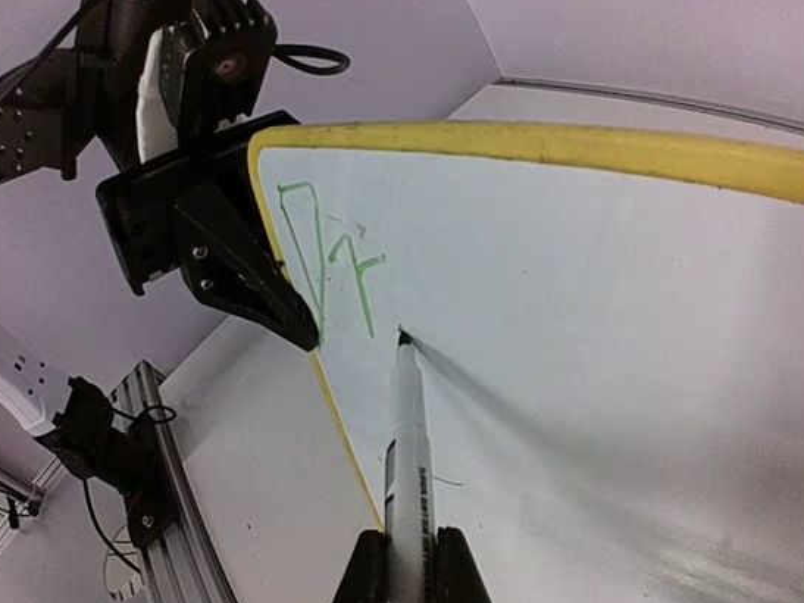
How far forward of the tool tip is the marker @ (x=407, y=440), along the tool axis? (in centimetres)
2.1 centimetres.
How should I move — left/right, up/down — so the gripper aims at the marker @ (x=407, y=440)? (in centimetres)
Left: 0.4 centimetres, up: 1.1 centimetres.
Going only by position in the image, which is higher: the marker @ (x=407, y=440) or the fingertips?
The marker @ (x=407, y=440).
